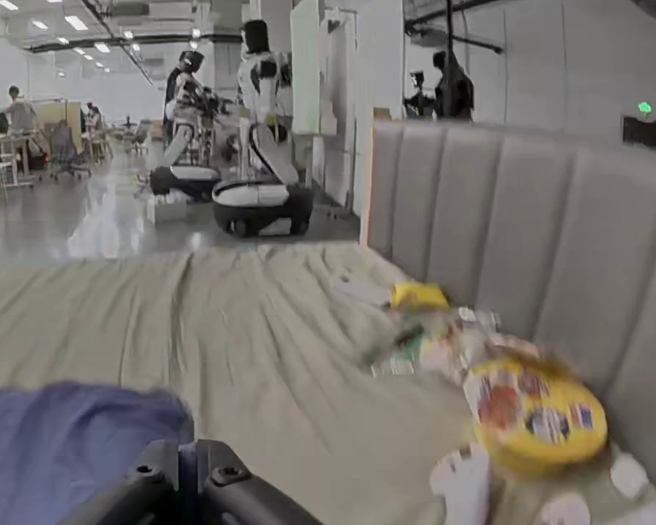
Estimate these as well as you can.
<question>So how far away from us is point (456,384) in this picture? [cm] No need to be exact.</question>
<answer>58 cm.</answer>
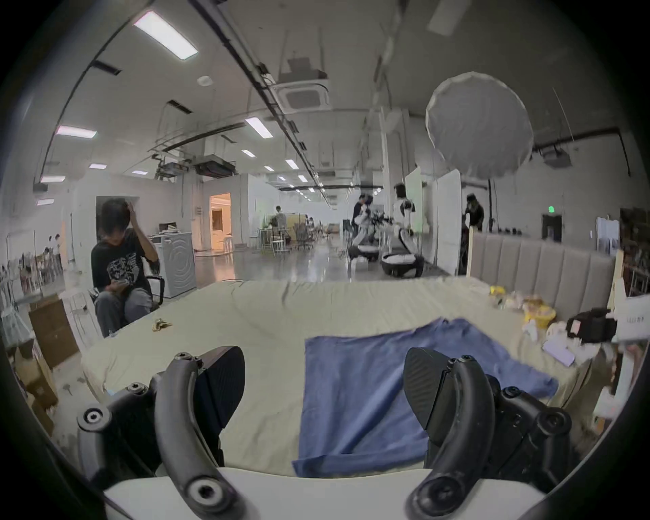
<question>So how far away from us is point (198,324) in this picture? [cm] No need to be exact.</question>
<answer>48 cm.</answer>
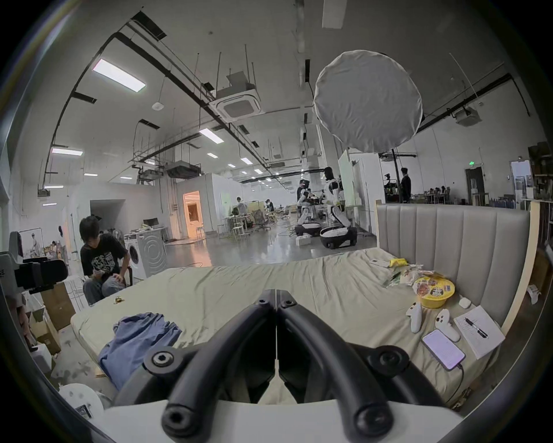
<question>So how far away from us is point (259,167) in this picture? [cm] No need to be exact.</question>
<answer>790 cm.</answer>
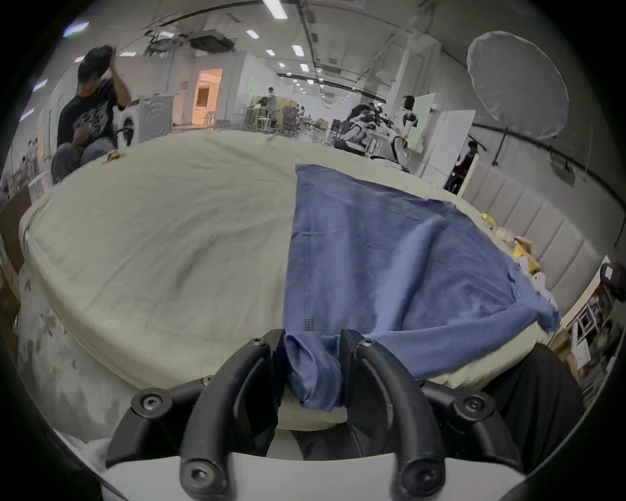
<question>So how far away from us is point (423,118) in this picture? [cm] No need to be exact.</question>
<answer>289 cm.</answer>
